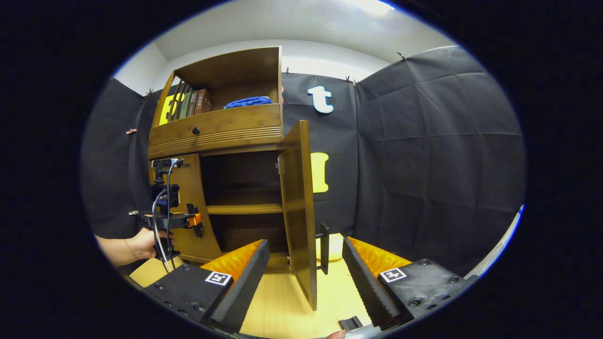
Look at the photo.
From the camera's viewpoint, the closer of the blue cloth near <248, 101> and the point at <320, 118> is the blue cloth near <248, 101>.
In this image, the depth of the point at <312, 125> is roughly 109.2 cm.
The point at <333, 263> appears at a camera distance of 59.2 cm.
